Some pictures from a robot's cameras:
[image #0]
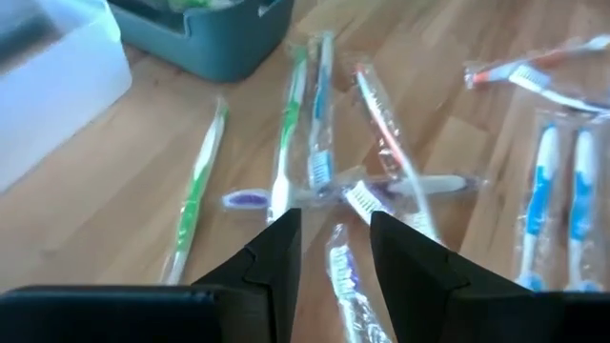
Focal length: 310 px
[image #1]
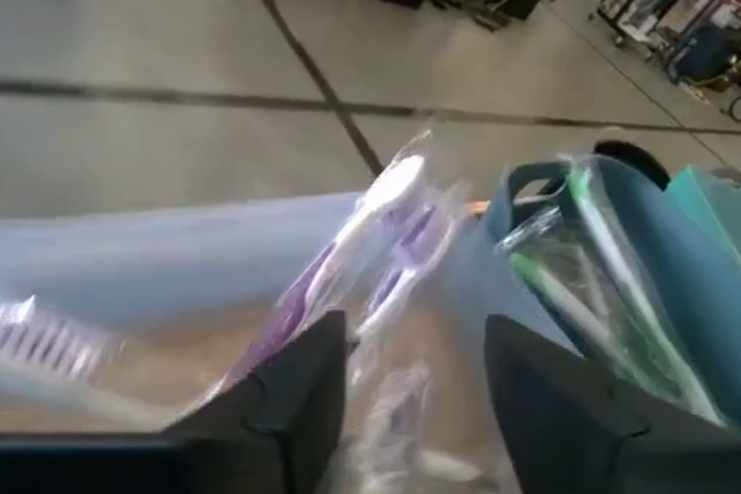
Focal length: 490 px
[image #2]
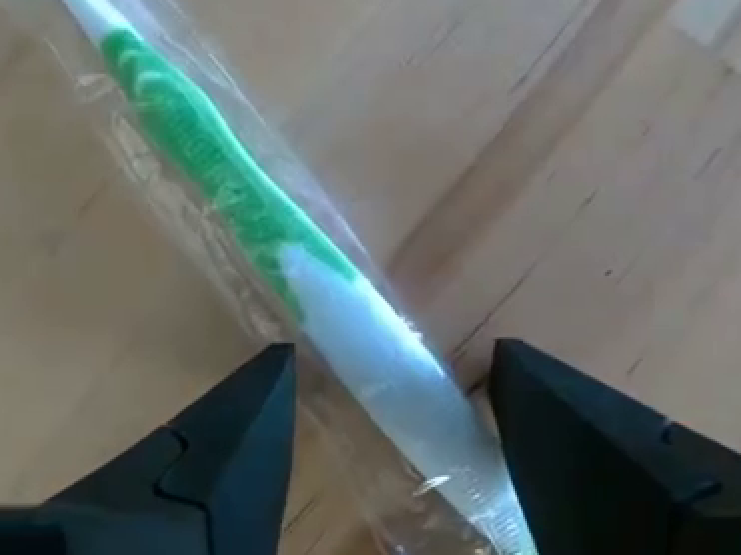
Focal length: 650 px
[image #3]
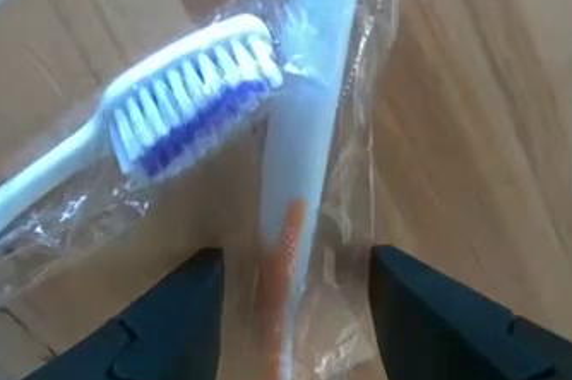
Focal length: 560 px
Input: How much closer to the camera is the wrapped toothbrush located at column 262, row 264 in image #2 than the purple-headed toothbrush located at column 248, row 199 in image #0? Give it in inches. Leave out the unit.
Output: 4.4
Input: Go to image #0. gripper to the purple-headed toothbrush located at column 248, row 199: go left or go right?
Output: left
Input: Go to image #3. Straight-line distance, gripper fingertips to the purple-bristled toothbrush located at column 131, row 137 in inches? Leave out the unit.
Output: 1.7
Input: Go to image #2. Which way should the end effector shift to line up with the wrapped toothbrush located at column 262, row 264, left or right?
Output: left
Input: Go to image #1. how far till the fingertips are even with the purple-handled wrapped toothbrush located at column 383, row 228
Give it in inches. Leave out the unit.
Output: 2.8
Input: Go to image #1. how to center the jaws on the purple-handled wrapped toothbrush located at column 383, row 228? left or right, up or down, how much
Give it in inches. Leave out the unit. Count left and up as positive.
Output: (0.2, 0.2)
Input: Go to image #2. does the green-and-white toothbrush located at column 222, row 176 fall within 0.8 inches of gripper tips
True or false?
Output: False.
